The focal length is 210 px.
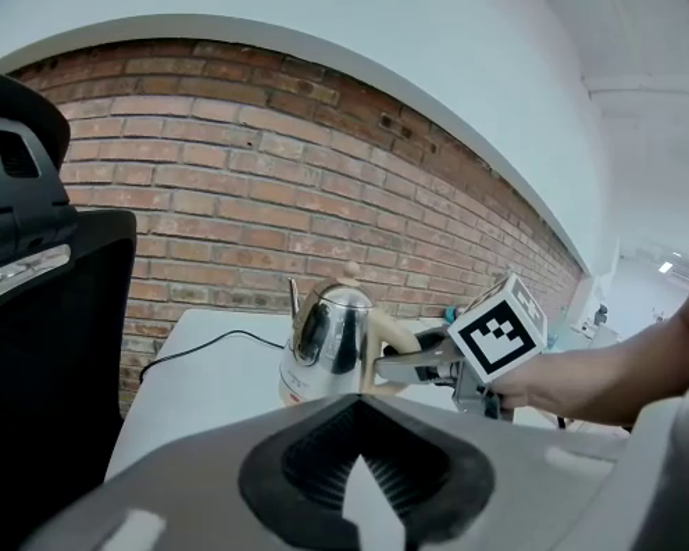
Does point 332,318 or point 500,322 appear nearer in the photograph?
point 500,322

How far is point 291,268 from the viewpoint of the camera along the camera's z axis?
588 mm

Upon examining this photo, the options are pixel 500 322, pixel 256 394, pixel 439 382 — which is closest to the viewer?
pixel 500 322

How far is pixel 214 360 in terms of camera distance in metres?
0.36

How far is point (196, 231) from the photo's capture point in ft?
1.55

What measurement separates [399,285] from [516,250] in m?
0.84

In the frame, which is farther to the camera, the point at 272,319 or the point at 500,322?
the point at 272,319

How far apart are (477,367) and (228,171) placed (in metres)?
0.61

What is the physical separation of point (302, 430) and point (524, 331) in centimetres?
18.4

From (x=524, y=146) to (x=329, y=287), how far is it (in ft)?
3.21

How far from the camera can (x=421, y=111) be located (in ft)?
1.71

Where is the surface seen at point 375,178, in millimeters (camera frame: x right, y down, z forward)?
(91, -295, 600)

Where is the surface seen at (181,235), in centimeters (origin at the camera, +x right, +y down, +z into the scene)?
(-41.4, -10.7, 46.2)

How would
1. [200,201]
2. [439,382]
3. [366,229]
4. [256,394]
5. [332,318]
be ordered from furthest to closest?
[366,229], [200,201], [256,394], [332,318], [439,382]

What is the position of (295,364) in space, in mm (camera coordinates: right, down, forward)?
(-73, 128, 285)

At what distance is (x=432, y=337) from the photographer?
10.47 inches

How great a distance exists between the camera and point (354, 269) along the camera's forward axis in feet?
0.96

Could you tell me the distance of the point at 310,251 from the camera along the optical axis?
23.43 inches

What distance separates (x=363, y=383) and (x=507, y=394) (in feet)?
0.64

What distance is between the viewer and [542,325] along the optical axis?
0.15 m

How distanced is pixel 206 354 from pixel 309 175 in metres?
0.49

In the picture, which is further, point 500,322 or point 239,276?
point 239,276

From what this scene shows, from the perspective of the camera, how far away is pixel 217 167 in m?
0.45
